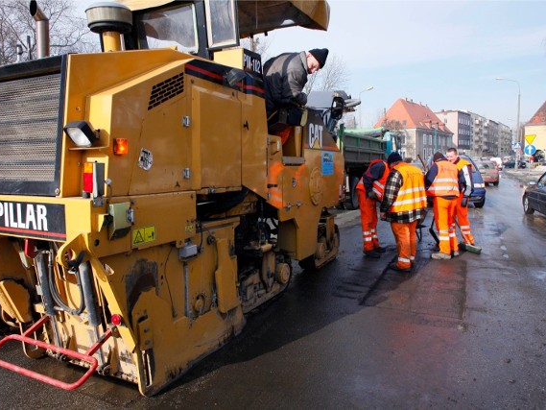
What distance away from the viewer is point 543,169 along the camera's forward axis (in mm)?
37120

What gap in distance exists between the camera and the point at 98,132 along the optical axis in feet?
8.33

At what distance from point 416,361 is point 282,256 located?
195 centimetres

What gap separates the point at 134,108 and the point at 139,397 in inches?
78.5

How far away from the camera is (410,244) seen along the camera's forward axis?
6.42 metres

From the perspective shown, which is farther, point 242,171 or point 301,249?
point 301,249

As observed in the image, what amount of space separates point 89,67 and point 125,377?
2149 millimetres

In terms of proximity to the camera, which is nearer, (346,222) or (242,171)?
(242,171)

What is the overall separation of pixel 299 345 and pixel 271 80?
98.2 inches

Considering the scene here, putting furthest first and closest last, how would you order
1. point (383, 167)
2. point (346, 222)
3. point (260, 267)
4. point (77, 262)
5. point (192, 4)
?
point (346, 222) → point (383, 167) → point (260, 267) → point (192, 4) → point (77, 262)

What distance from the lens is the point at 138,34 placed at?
4106mm

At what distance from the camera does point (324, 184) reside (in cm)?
570

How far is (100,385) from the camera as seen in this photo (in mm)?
3213

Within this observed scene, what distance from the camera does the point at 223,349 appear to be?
376 centimetres

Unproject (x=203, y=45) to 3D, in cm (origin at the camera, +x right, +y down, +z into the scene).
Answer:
(-61, -140, 380)

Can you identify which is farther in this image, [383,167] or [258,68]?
[383,167]

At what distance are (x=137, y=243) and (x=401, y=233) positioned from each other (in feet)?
14.8

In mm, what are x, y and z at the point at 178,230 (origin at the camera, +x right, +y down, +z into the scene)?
(-677, 184, 3089)

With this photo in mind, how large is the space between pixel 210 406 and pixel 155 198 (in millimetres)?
1462

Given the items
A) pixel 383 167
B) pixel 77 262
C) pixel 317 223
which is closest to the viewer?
pixel 77 262

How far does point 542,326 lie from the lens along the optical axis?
431cm

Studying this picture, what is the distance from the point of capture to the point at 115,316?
2.78m

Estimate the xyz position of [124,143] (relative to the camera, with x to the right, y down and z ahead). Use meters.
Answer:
(-0.91, -0.38, 2.65)
